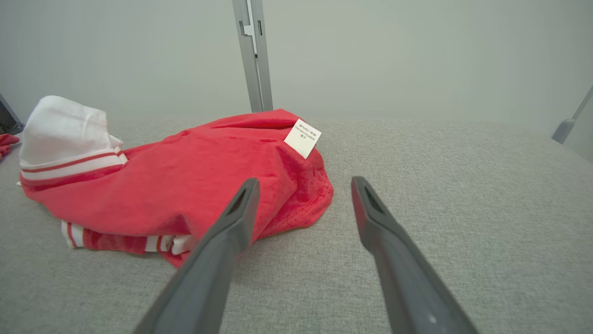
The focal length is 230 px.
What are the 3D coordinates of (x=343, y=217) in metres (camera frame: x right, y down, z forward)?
(0.046, 0.047, 0.212)

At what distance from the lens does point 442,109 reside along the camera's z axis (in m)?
0.69

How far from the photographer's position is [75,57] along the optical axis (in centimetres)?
71.2

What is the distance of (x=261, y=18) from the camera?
23.79 inches

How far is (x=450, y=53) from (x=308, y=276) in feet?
2.33

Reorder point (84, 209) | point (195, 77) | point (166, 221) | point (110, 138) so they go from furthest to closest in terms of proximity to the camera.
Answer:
point (195, 77) → point (110, 138) → point (84, 209) → point (166, 221)

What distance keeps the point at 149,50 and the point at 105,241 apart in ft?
2.31

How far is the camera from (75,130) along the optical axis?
0.21 m

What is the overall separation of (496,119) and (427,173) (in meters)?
0.66

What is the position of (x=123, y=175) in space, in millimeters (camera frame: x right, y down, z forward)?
(-149, 7, 196)

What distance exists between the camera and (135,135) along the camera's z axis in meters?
0.37

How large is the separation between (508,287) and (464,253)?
3.4 centimetres

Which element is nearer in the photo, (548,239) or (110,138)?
(548,239)

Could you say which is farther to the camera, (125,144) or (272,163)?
(125,144)

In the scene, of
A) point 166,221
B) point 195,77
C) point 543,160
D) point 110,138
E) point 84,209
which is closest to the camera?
point 166,221

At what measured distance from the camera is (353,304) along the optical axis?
0.506 ft

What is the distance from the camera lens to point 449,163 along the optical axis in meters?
0.28

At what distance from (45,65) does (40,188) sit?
87.4 cm

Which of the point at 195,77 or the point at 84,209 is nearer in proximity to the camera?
the point at 84,209

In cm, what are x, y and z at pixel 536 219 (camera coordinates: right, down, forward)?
(22.9, 5.0, 20.5)

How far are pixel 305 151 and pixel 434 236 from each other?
133 millimetres

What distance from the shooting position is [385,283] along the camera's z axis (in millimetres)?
69

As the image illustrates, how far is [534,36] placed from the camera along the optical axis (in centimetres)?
55.4
